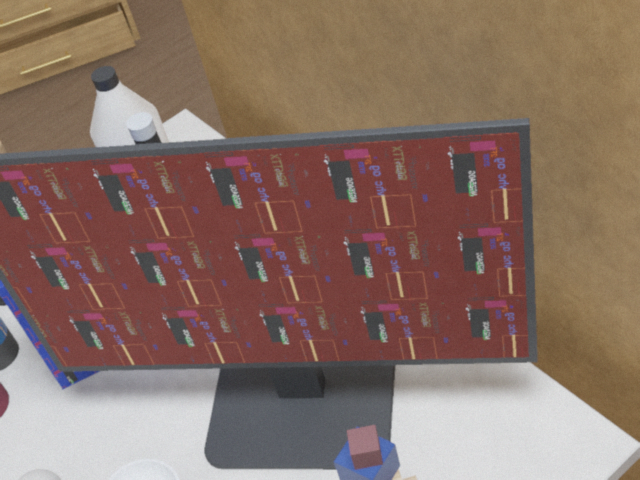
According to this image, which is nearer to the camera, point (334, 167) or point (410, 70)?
point (334, 167)

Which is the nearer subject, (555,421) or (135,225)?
(135,225)

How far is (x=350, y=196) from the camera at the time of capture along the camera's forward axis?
905 mm

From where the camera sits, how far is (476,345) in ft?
3.46

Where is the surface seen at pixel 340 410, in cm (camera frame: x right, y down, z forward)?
(2.4, 20.0, 116.7)

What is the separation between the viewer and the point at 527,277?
0.97 m

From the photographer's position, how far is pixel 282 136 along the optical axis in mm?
865

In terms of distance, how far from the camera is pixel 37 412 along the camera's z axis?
125.7 centimetres

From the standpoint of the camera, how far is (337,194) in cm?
90.5

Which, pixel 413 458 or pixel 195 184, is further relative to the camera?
pixel 413 458

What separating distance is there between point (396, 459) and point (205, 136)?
0.75m

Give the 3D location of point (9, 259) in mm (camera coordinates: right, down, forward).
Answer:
(-321, 20, 1026)

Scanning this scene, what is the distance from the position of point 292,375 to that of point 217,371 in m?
0.14

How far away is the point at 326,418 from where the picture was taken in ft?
3.81

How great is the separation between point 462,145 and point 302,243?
0.20 meters

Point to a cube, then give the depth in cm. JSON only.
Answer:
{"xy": [364, 447], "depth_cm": 92.5}

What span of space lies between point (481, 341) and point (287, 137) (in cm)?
33.6

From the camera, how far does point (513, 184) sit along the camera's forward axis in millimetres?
873
